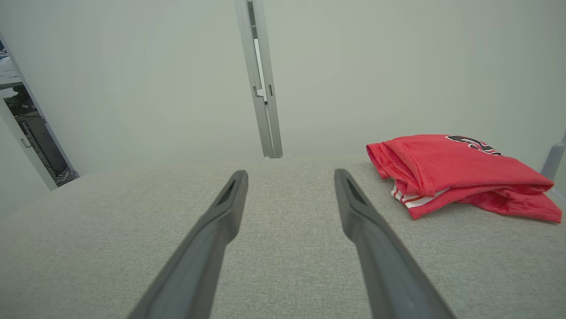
Prompt: How far from the camera would you say point (120, 231) is?
Response: 33.1 centimetres

Prompt: How far from the camera would you say point (255, 54) is?
Response: 69.9 centimetres

Prompt: How far from the camera would you say point (69, 153) is?
Response: 98.9 centimetres

Prompt: How far from the camera would you say point (492, 224) is?
Response: 26.3 centimetres

Prompt: How far from the camera would you say point (102, 169) is?
Response: 99.8 centimetres

Prompt: How far from the camera would you say point (483, 114) is?
Response: 66.9 centimetres

Prompt: What's the straight distance from point (120, 231) over to point (492, 224)?
Response: 52.2 centimetres

Prompt: Depth reading at point (50, 199)?
Response: 48.3 centimetres

